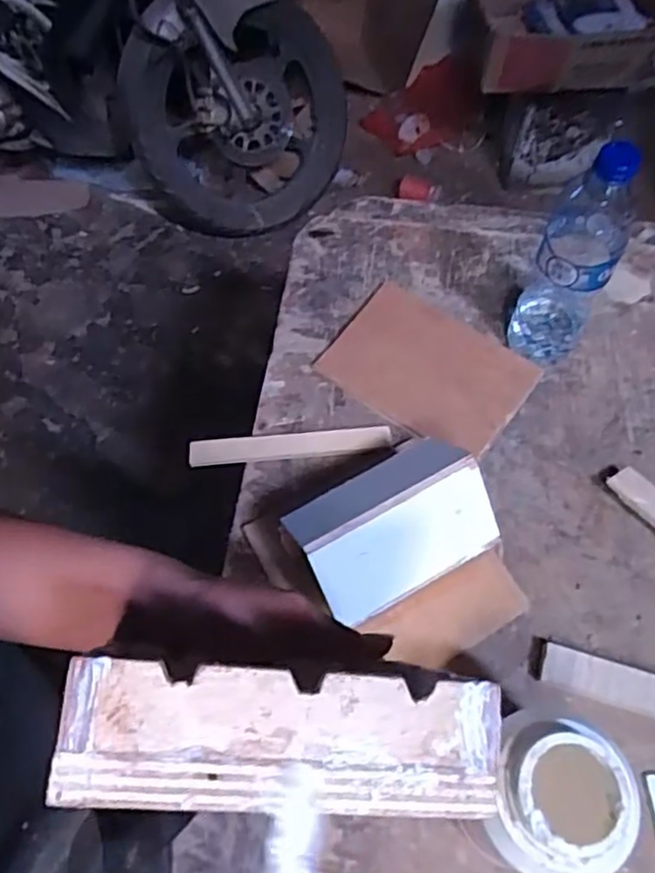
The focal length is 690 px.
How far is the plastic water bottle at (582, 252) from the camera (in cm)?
60.7
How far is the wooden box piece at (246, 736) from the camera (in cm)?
25.0
